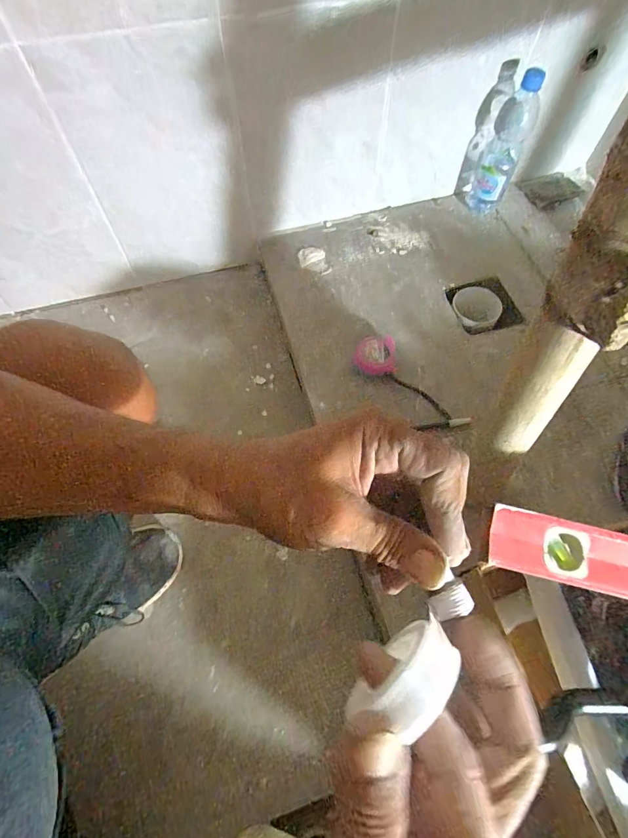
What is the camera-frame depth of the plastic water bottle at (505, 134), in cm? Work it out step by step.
Opposite edges: (540, 67), (478, 212)
Real size parallel to the image plane ≈ 30.0 cm
Apparent size = √((540 - 478)² + (212 - 67)²) = 158 px
Focal length ≈ 410 px
Depth = focal length × real size / apparent size = 410 × 30.0 / 158 = 77.8 cm
